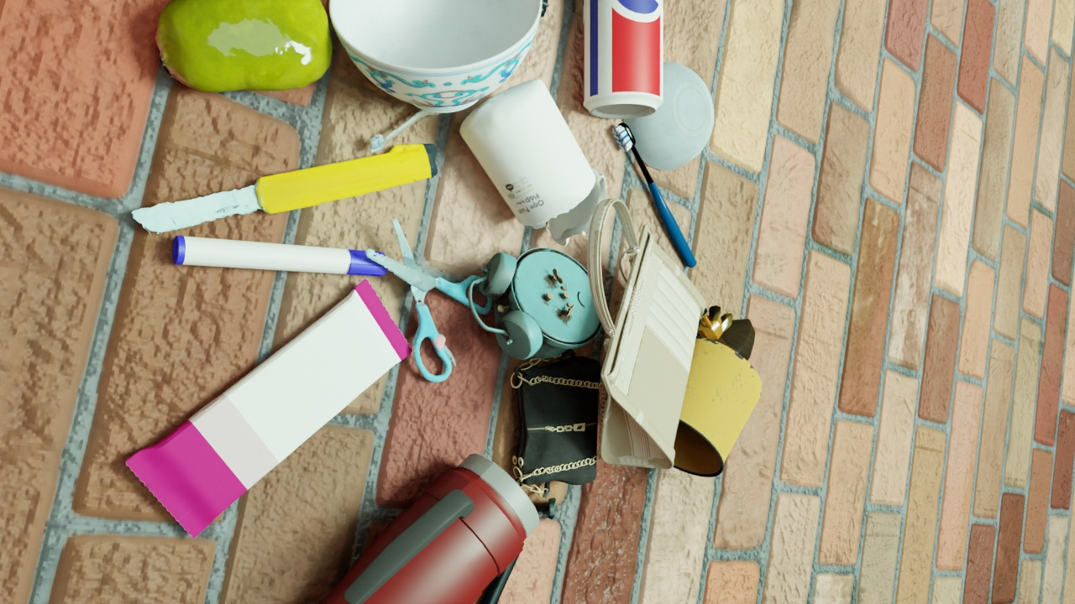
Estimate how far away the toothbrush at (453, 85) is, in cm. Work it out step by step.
Edge pixels: (348, 53), (535, 34)
Real size across the view ≈ 14.8 cm
Apparent size = √((535 − 348)² + (53 − 34)²) = 188 px
Focal length ≈ 770 px
Distance from the camera = focal length × real size / apparent size = 770 × 14.8 / 188 = 60.6 cm
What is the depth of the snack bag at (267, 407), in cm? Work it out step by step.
Edge pixels: (157, 499), (389, 314)
Real size across the view ≈ 20.5 cm
Apparent size = √((389 − 157)² + (499 − 314)²) = 297 px
Distance from the camera = focal length × real size / apparent size = 770 × 20.5 / 297 = 53.1 cm
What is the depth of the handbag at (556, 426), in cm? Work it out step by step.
Edge pixels: (532, 359), (536, 502)
Real size across the view ≈ 12.3 cm
Apparent size = √((536 − 532)² + (502 − 359)²) = 143 px
Distance from the camera = focal length × real size / apparent size = 770 × 12.3 / 143 = 66.2 cm
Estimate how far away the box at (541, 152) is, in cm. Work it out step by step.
Edge pixels: (496, 94), (583, 232)
Real size across the view ≈ 13.3 cm
Apparent size = √((583 − 496)² + (232 − 94)²) = 163 px
Distance from the camera = focal length × real size / apparent size = 770 × 13.3 / 163 = 62.8 cm
